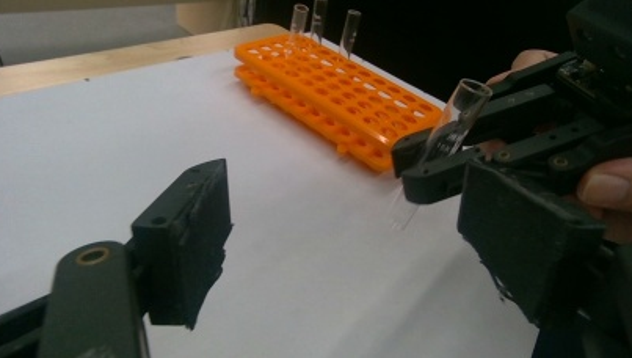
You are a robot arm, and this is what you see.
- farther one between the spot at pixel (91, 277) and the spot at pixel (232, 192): the spot at pixel (232, 192)
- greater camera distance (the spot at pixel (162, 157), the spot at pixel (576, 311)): the spot at pixel (162, 157)
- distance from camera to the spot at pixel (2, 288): 207 mm
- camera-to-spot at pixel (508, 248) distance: 82 mm
